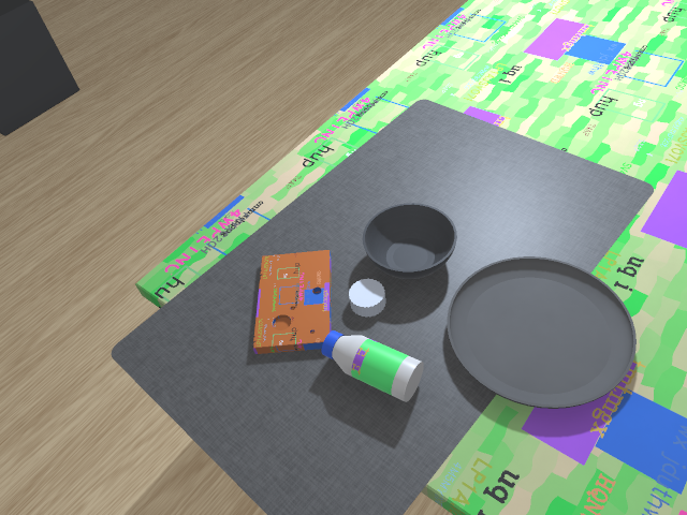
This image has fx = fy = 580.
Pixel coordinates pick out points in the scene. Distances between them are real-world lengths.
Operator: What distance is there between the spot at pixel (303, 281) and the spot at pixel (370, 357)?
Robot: 16.2 centimetres
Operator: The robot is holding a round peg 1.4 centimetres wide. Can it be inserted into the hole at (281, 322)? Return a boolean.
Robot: true
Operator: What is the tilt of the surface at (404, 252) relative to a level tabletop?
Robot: 0°
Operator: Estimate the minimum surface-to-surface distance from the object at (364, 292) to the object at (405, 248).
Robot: 1.3 centimetres
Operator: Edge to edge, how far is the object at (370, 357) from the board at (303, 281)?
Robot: 0.4 centimetres
